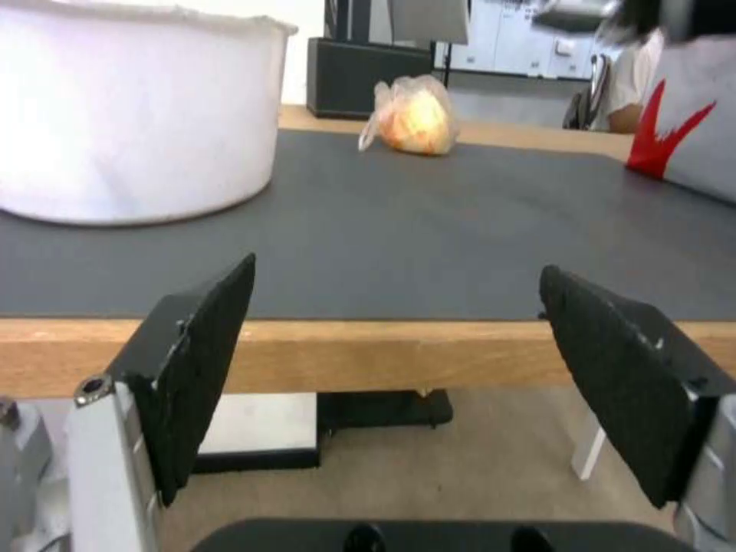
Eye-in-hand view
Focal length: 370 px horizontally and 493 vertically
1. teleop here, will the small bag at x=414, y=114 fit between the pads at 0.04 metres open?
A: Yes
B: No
B
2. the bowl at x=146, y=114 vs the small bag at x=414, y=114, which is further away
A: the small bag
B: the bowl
A
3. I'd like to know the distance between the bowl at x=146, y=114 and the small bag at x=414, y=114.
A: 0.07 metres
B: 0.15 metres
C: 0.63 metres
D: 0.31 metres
D
